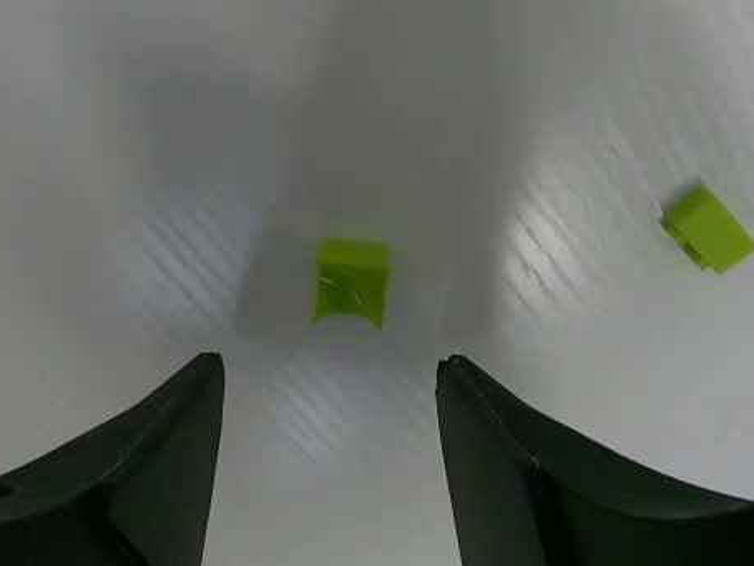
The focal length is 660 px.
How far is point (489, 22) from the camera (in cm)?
12.8
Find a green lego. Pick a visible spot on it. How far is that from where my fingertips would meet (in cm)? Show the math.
Where the fingertips would meet: at (328, 367), depth ≈ 14.9 cm
Green lego: at (352, 268), depth ≈ 14.4 cm
Ahead = object depth - fingertip depth = 14.4 - 14.9 = -0.5 cm
Right of the fingertips ≈ 0.5 cm
Down from the fingertips ≈ -2.2 cm
Total distance = √(ahead² + right² + down²) = √((-0.5)² + 0.5² + (-2.2)²) = 2.3 cm
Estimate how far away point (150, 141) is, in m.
0.143
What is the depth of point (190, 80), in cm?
13.7
